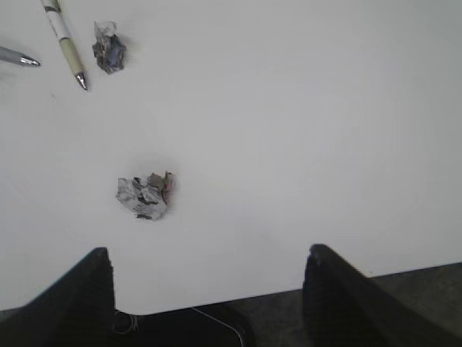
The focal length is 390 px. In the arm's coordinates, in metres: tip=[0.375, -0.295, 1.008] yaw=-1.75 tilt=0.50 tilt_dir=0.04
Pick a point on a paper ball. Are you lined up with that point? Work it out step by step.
Paper ball: at (144, 196)
Where the gripper would land: (231, 219)
Gap right in the image ≈ -0.075 m
Gap up in the image ≈ 0.021 m
Image right, in the arm's axes = (cos(yaw), sin(yaw)) = (cos(-1.75), sin(-1.75)) = (-0.178, -0.984)
Image up, in the arm's axes = (-sin(yaw), cos(yaw)) = (0.984, -0.178)
Move = gap right × image right + gap up × image up = -0.075 × (-0.178, -0.984) + 0.021 × (0.984, -0.178) = (0.034, 0.070) m
Target = tip + move = (0.375, -0.295) + (0.034, 0.070) = (0.409, -0.225) m
Length of the move = √(0.034² + 0.070²) = 0.078 m
Lined up (within 0.02 m)? 0.078 ≥ 0.02, so no
